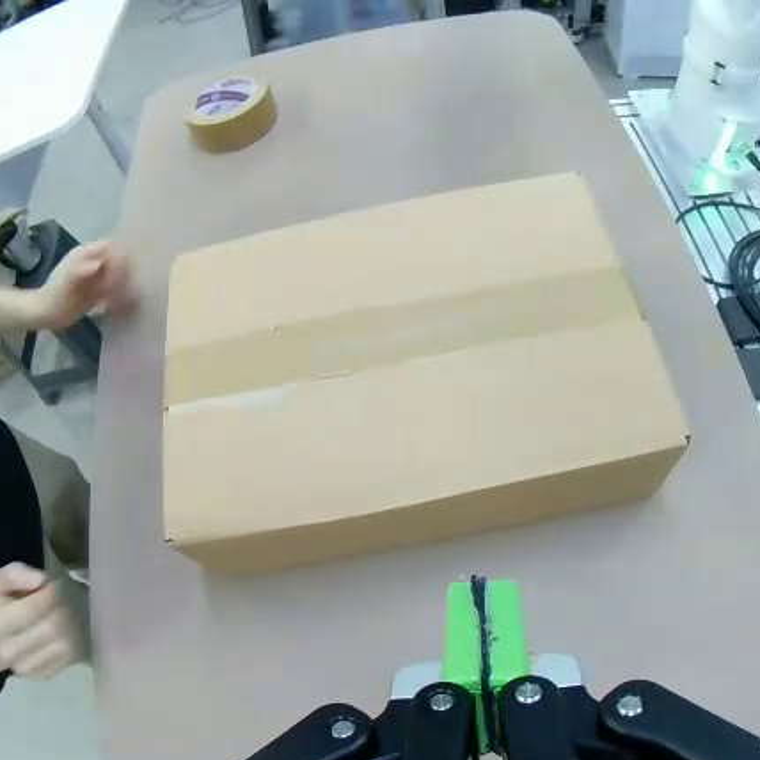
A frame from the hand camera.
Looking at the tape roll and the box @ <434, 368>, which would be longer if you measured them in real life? The box.
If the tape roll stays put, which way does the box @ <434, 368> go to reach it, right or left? Left.
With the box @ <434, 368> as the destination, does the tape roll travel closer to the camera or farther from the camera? Closer.
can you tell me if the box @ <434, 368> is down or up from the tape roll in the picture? Down.
